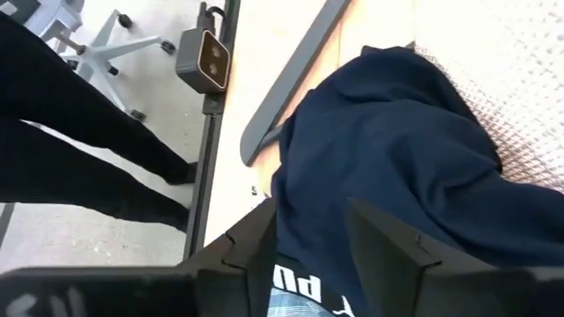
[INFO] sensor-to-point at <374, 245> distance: 7.9 cm.
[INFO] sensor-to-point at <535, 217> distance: 12.1 cm.
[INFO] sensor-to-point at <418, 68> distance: 18.5 cm.
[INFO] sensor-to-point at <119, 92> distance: 138.3 cm.
